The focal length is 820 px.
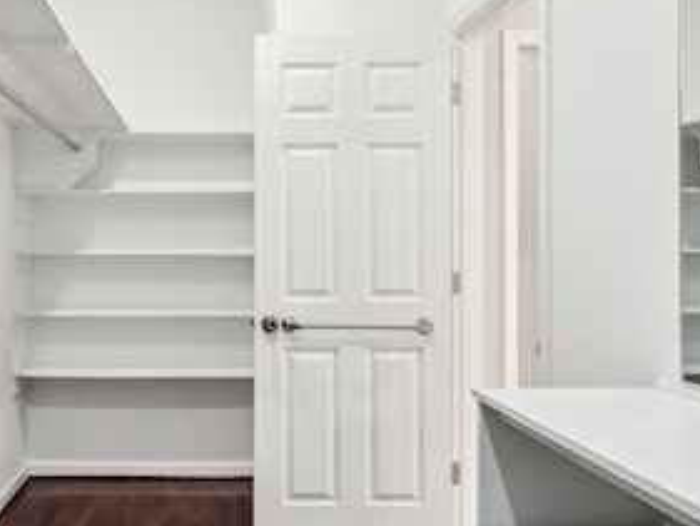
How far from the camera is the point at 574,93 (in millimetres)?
2331

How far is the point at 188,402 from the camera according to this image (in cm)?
435

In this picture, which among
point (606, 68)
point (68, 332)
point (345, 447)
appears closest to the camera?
point (606, 68)

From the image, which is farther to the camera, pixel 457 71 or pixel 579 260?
pixel 457 71

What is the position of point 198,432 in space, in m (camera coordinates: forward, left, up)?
(4.38, 0.83, -0.92)

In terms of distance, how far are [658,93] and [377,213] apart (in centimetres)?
150

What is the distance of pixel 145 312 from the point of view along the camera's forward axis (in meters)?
4.04

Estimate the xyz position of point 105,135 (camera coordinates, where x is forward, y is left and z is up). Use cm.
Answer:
(404, 124, 65)

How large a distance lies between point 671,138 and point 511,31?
6.65 ft

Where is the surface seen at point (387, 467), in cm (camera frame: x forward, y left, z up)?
(331, -13, -80)

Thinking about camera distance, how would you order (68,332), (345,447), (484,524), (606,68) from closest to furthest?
(484,524)
(606,68)
(345,447)
(68,332)

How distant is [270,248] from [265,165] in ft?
1.07

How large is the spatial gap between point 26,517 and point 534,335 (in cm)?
243

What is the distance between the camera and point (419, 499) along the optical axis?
3323 millimetres

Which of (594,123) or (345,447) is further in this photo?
(345,447)

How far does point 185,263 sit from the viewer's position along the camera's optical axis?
4304 millimetres

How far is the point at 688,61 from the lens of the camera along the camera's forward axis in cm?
177

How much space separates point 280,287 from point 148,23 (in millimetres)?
1919

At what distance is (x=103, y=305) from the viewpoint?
4234mm

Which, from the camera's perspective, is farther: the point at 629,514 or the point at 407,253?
the point at 407,253

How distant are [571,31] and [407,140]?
3.47 feet

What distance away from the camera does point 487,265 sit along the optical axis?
378 cm

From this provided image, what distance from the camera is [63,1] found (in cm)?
425
